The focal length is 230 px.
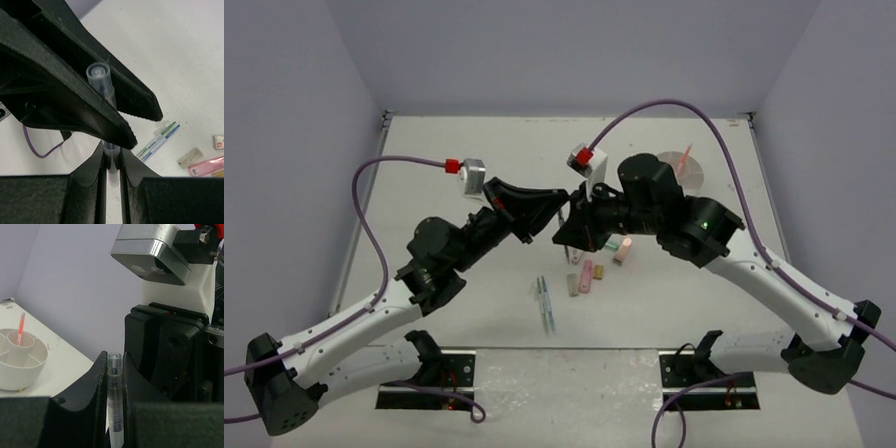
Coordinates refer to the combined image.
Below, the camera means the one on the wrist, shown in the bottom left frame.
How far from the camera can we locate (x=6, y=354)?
536 millimetres

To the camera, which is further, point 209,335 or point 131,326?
point 131,326

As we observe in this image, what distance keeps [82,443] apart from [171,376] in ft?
0.304

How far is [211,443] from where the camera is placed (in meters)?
0.031

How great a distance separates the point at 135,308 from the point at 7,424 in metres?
0.142

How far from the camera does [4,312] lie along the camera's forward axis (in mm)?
824

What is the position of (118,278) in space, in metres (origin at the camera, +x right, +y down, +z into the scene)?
(0.024, -0.195, 0.767)

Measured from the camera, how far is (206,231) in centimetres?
11.3

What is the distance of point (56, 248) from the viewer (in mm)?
838

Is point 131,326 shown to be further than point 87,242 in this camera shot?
No

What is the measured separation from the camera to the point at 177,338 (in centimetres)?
13.4

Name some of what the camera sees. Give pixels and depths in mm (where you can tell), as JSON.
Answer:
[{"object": "clear pen", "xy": [115, 394]}, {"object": "red pen", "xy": [20, 329], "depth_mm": 571}]

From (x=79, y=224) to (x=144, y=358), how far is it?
29.42 inches

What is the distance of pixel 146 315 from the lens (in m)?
0.158

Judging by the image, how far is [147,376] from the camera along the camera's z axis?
16.7 cm

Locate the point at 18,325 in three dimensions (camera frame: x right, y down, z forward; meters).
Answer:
(-0.317, -0.035, 0.799)

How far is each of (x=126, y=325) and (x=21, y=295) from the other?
0.889 m
